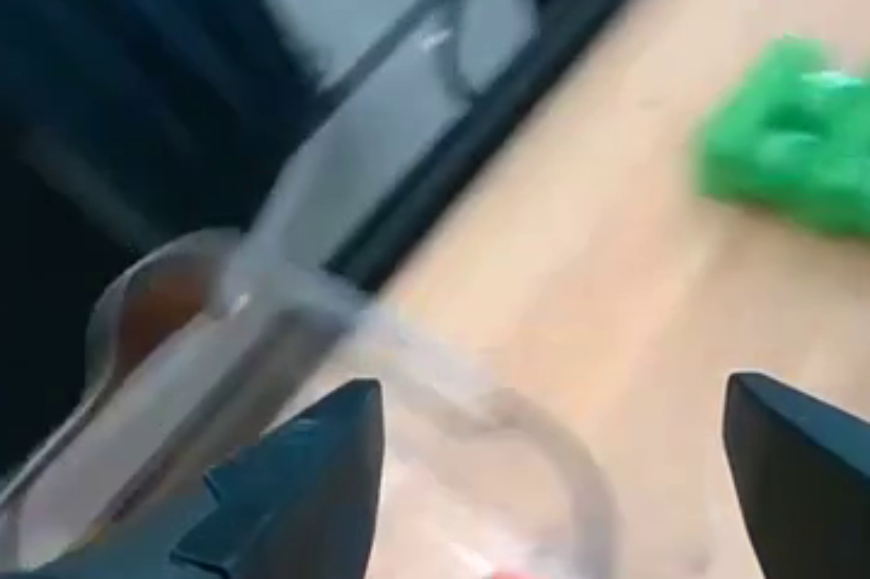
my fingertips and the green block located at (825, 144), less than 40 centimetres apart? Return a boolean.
true
